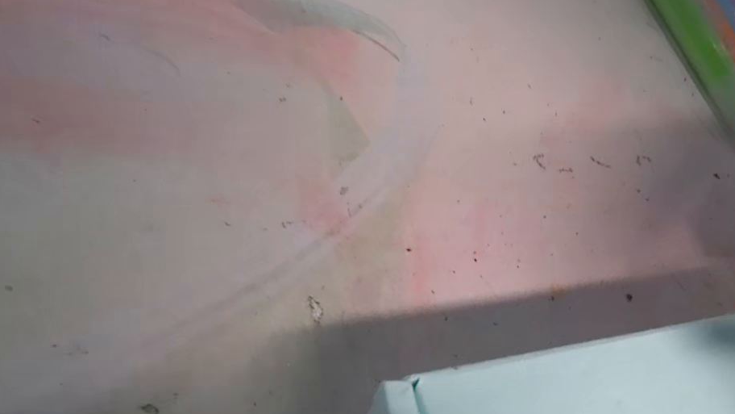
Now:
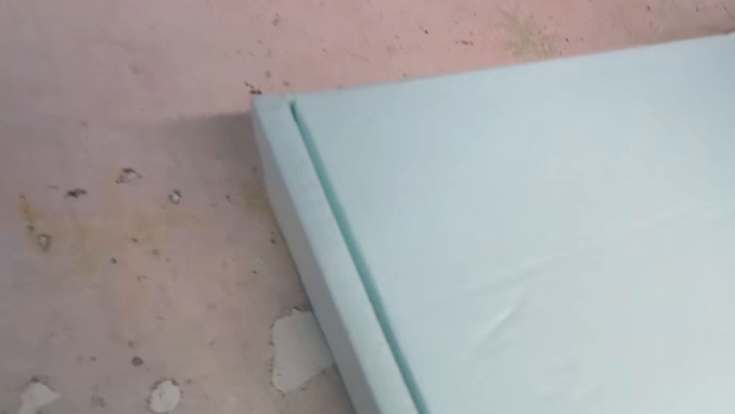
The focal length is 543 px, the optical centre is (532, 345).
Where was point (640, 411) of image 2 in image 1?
out of view
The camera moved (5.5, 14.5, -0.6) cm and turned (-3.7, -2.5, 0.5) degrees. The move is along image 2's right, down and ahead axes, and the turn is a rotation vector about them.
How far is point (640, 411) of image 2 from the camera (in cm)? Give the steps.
Match in image 1: out of view, so can't triangulate
Depth ≈ 12.3 cm
